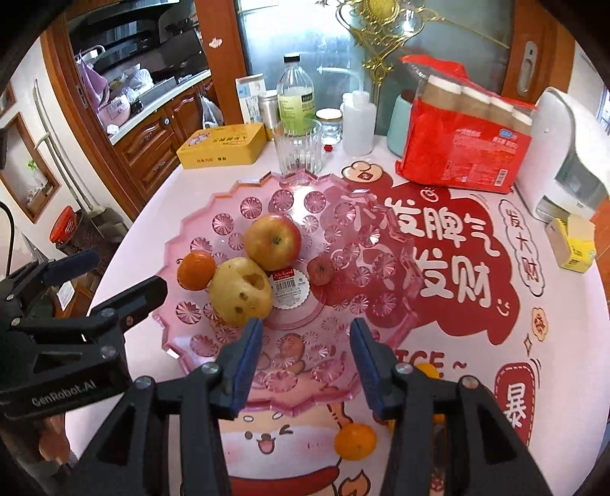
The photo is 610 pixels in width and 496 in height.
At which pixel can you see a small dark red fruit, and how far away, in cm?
(321,270), 25.7 cm

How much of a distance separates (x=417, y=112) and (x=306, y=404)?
39.3cm

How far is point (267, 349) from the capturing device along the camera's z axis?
0.240 m

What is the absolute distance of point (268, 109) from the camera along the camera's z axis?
15.89 inches

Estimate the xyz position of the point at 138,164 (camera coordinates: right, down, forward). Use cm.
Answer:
(-90.7, -53.5, 94.5)

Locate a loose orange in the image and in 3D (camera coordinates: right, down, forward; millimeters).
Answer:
[355, 442], at (44, 159, 159)

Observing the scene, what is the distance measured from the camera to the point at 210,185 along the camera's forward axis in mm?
399

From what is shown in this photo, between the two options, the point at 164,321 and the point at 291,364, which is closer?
the point at 164,321

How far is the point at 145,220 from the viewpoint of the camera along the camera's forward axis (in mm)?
372

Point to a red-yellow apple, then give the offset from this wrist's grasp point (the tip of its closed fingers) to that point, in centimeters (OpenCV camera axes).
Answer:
[273, 241], offset (-3.6, -5.9, 11.9)

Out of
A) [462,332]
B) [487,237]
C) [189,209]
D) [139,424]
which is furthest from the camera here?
[189,209]

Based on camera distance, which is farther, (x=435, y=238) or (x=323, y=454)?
(x=435, y=238)

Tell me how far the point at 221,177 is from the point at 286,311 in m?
0.299

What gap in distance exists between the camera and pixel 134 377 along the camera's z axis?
0.724 feet

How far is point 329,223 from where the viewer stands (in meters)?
0.291

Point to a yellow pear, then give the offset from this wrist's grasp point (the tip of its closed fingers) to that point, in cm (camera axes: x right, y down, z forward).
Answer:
(241, 292), offset (-6.1, -0.9, 8.0)

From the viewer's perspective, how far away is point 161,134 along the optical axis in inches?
40.86

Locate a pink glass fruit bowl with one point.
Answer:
(191, 345)

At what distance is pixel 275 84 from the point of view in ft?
1.372

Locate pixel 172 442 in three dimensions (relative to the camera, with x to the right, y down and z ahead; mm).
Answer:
(-158, 212, 179)

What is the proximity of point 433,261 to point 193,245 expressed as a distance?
0.313m

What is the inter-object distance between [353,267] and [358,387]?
5.68 inches
